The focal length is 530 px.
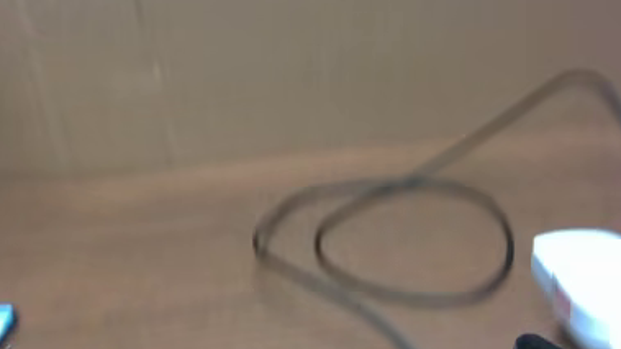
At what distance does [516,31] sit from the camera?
58.2 centimetres

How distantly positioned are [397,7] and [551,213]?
256mm

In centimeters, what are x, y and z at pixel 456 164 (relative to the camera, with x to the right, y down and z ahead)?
(14.7, -1.0, 56.2)

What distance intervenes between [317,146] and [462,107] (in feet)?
0.55

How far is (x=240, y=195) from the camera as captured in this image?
55.3 cm

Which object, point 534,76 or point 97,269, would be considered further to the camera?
point 534,76

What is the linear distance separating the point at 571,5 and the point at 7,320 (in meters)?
0.60

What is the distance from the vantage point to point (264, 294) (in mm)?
408

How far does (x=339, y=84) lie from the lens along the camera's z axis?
1.975ft

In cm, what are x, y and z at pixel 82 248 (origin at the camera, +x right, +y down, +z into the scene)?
(-22.1, 7.2, 49.6)

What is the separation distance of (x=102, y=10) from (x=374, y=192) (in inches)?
13.84

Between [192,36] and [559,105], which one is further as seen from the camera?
[559,105]

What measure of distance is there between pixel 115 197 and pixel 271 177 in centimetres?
17.9

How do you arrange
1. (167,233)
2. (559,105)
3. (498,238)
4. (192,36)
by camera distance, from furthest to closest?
1. (559,105)
2. (192,36)
3. (167,233)
4. (498,238)

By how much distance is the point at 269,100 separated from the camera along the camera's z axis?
609mm

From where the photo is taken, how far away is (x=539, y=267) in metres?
0.38

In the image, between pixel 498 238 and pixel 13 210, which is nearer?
pixel 498 238

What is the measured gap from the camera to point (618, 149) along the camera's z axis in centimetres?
54.7

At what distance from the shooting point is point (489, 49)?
0.59 meters

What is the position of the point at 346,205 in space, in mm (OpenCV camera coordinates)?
(32, 29, 512)

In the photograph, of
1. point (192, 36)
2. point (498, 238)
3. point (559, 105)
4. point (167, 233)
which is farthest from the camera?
point (559, 105)

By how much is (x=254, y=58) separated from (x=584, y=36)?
347mm

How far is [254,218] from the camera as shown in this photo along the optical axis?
508 millimetres
